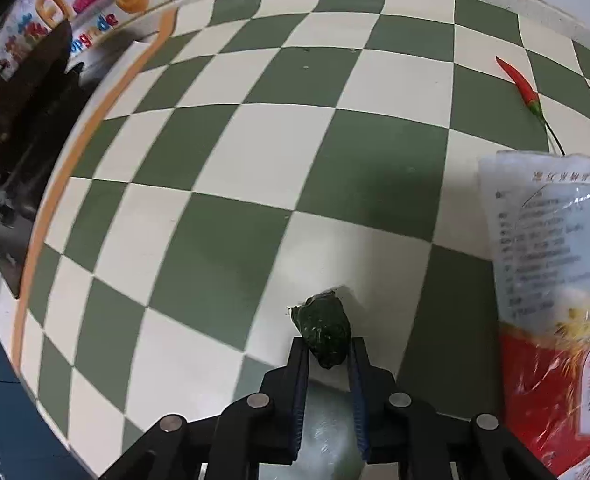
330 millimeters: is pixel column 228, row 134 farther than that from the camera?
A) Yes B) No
B) No
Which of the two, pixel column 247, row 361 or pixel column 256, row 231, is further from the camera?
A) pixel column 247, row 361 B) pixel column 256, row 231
B) pixel column 256, row 231
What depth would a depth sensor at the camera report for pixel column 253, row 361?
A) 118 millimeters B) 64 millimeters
A) 118 millimeters
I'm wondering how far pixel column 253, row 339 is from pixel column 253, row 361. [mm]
10 millimeters
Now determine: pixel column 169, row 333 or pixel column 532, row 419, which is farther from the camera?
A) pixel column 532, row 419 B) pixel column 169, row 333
B) pixel column 169, row 333
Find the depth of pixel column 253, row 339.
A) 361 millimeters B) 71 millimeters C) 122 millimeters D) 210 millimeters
C) 122 millimeters
